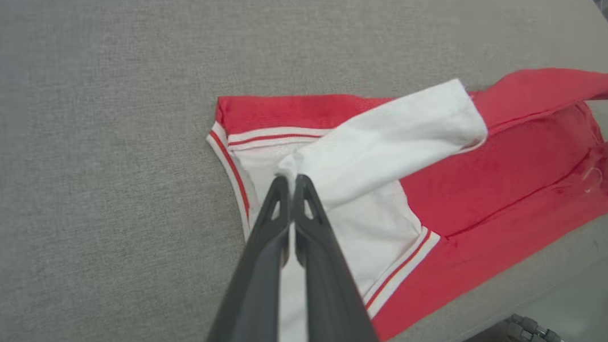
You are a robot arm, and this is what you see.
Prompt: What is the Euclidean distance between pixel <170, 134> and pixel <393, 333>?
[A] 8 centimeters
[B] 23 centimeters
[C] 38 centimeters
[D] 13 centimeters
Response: B

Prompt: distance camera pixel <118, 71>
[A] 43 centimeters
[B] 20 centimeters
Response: B

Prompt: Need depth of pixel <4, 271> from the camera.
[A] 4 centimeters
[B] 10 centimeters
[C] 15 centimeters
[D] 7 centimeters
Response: C

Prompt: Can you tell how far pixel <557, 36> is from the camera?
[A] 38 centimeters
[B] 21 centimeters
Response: A

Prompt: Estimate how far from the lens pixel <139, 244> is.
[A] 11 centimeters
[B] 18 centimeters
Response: B

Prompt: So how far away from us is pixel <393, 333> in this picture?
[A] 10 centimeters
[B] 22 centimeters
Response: B

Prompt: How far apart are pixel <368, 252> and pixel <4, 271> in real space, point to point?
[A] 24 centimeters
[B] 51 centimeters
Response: A

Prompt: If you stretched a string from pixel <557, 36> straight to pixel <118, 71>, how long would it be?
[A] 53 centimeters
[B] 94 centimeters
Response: A

